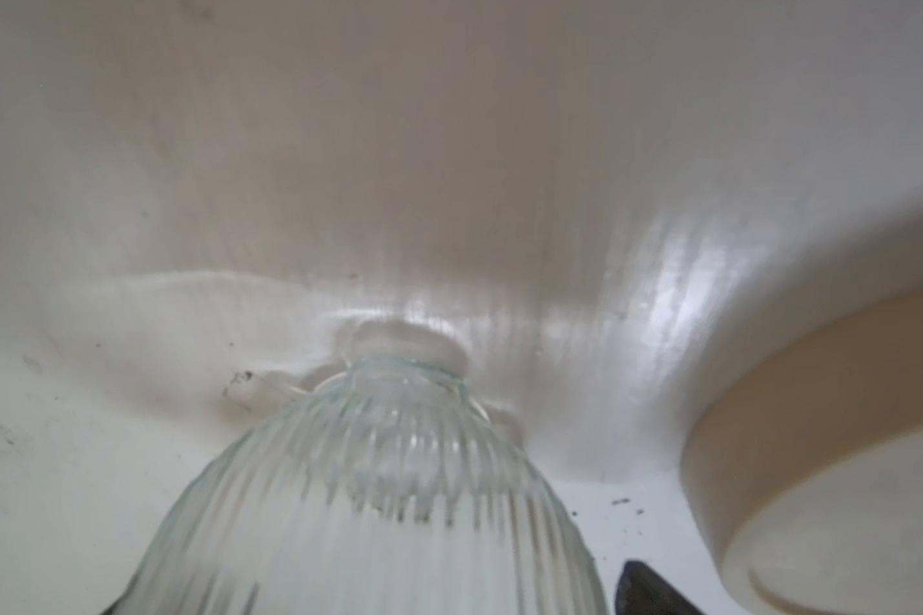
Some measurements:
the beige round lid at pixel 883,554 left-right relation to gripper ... right
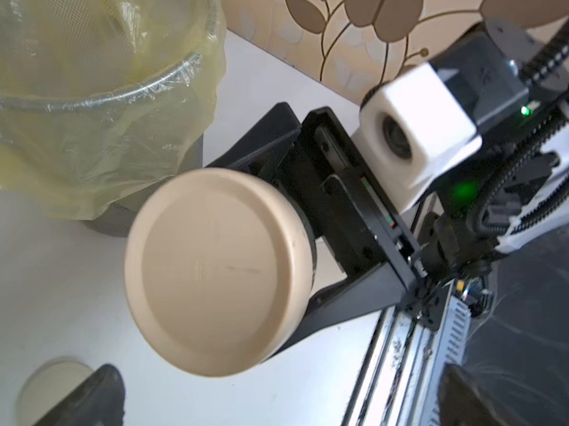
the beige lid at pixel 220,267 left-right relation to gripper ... left
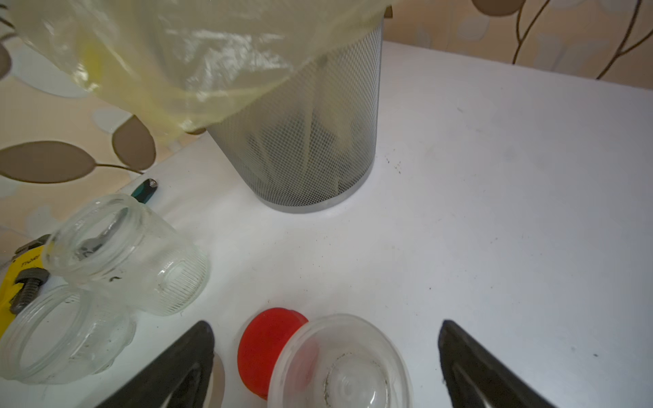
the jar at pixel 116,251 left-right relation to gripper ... left
